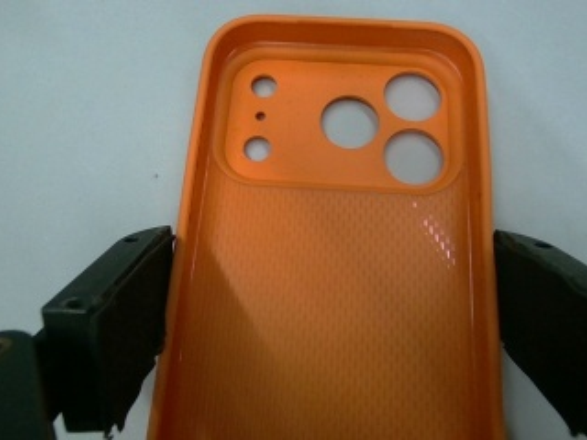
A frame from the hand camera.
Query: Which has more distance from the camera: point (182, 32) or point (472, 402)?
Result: point (182, 32)
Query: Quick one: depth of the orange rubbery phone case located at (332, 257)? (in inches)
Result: 3.6 inches
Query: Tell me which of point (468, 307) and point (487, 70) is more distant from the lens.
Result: point (487, 70)
